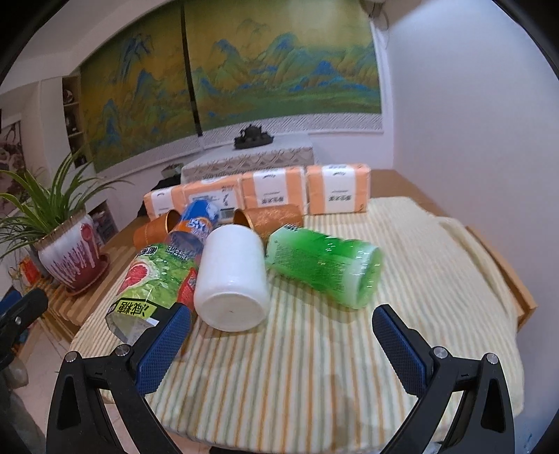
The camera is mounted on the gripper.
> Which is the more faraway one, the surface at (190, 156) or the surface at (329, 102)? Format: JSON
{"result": "surface at (190, 156)"}
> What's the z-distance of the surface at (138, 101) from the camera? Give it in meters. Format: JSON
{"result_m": 1.34}
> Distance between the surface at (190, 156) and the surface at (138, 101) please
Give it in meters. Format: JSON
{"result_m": 0.82}
